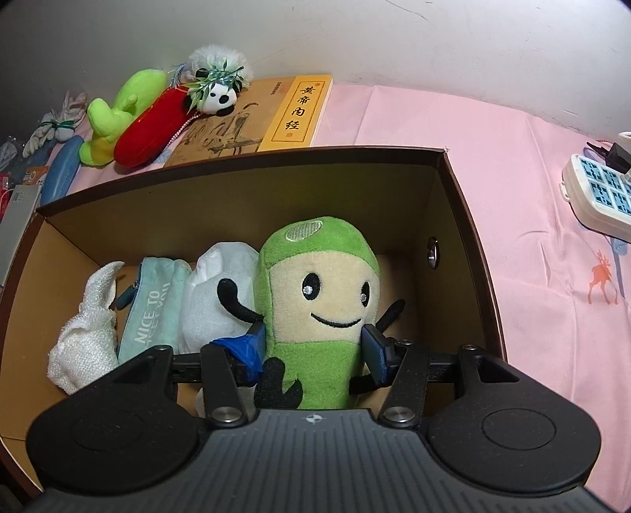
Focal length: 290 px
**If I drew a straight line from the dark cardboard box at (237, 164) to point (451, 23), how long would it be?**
34.1 cm.

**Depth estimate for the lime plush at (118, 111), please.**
32.9 cm.

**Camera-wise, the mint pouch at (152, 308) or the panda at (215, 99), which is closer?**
The mint pouch.

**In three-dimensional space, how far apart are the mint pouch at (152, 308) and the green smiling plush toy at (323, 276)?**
16.6 cm.

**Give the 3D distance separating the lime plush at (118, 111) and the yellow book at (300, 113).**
28.1 cm.

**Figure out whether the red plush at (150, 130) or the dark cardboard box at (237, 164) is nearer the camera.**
The dark cardboard box.

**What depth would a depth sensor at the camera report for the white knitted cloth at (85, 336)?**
17.0 cm.

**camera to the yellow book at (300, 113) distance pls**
32.8 cm.

